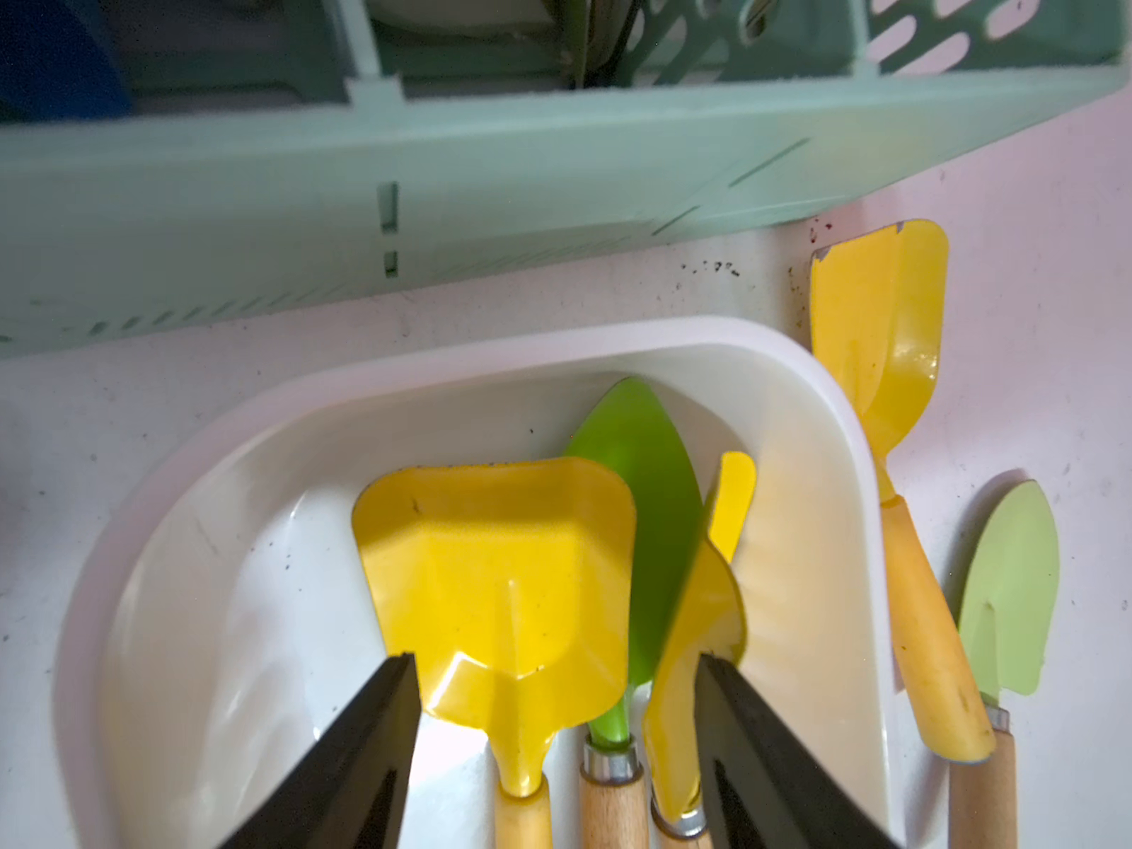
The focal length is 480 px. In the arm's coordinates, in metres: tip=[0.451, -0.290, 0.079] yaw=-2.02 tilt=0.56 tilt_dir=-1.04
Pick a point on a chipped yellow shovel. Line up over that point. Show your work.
Chipped yellow shovel: pixel (496, 550)
Spot straight below the gripper: (513, 620)
Error right in the image ~ -0.005 m
Error up in the image ~ 0.020 m
Image right, in the arm's axes = (cos(yaw), sin(yaw)) = (cos(-2.02), sin(-2.02)) = (-0.434, -0.901)
Image up, in the arm's axes = (-sin(yaw), cos(yaw)) = (0.901, -0.434)
Move = error right * image right + error up * image up = -0.005 * (-0.434, -0.901) + 0.020 * (0.901, -0.434) = (0.020, -0.004) m
Goal = tip + move = (0.451, -0.290) + (0.020, -0.004) = (0.471, -0.294) m
Distance to move = sqrt(0.020**2 + (-0.004)**2) = 0.02040 m
Lined up already (within 0.02 m)? 0.02040 >= 0.02, so no
